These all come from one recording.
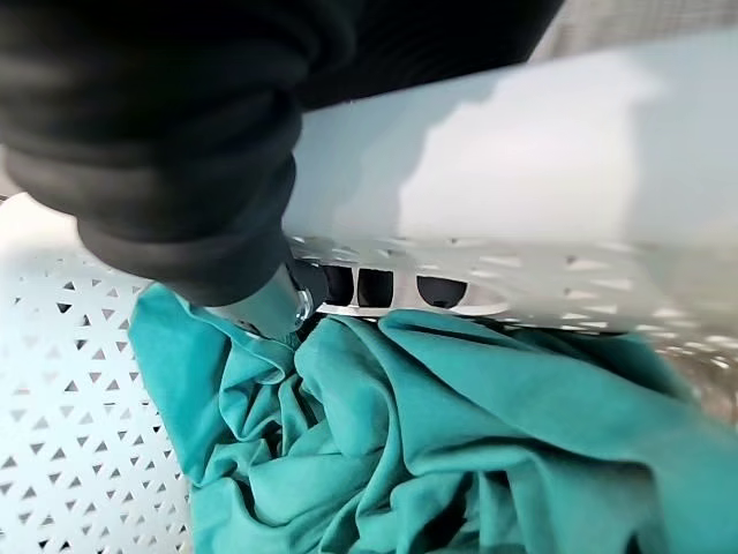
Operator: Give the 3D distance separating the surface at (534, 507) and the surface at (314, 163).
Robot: 93 mm
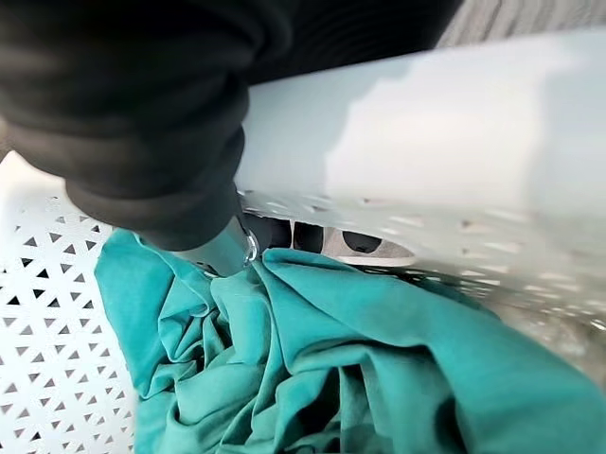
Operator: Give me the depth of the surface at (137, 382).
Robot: 167 mm
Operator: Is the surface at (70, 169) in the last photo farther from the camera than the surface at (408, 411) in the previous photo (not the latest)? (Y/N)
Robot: N
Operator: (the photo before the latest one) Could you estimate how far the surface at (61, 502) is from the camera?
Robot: 156 mm
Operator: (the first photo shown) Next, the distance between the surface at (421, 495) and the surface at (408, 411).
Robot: 25 mm
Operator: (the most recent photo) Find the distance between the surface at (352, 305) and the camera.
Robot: 89 mm
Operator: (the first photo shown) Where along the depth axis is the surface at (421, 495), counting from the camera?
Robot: 100 mm
